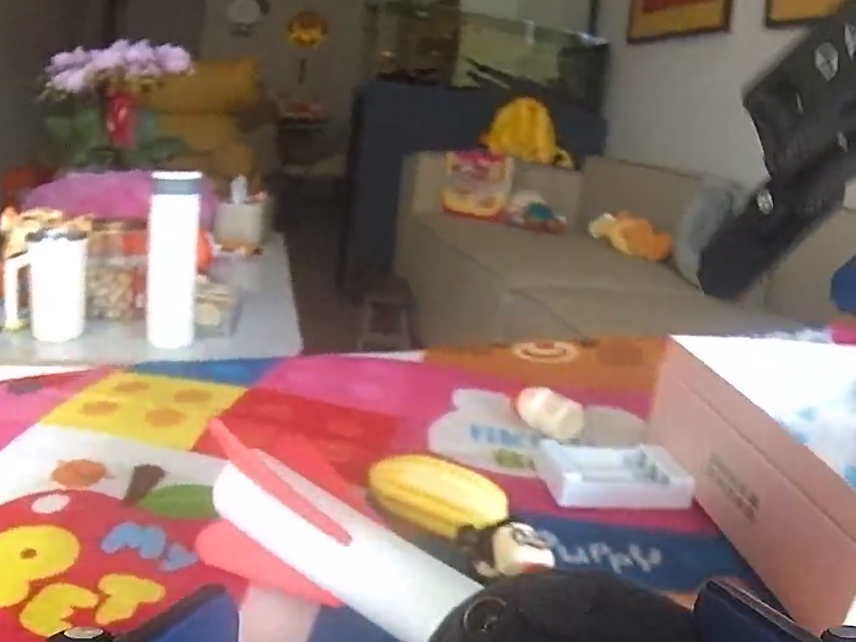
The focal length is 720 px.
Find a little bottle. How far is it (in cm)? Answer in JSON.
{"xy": [549, 412], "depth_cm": 41.6}
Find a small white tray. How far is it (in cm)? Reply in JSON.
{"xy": [611, 475], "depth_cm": 37.0}
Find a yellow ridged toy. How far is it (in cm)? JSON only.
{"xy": [435, 493], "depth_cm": 29.6}
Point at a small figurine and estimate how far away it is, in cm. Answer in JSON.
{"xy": [518, 550], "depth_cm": 25.5}
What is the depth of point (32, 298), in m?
0.790
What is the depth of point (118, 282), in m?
0.896
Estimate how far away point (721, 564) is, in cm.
30.8
